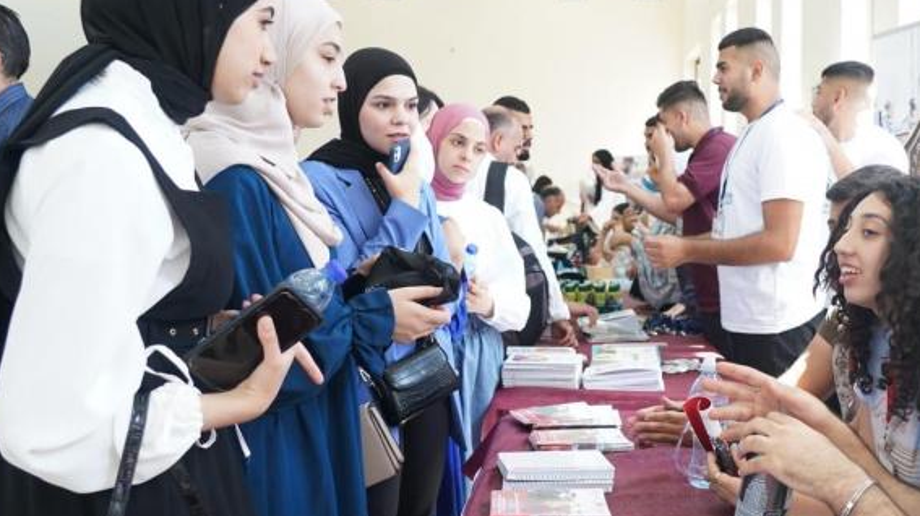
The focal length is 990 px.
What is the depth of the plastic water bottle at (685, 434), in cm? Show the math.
Edges: (700, 351), (692, 487)
Actual size ≈ 25.0 cm
Size in pixels = sqrt((700 - 692)^2 + (487 - 351)^2) = 136 px
Distance = focal length * actual size / size in pixels = 990 * 25.0 / 136 = 182.0 cm
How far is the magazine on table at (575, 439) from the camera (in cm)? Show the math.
Edges: (528, 439), (630, 439)
Actual size ≈ 21.2 cm
Size in pixels = 630 - 528 = 102 px
Distance = focal length * actual size / size in pixels = 990 * 21.2 / 102 = 205.8 cm
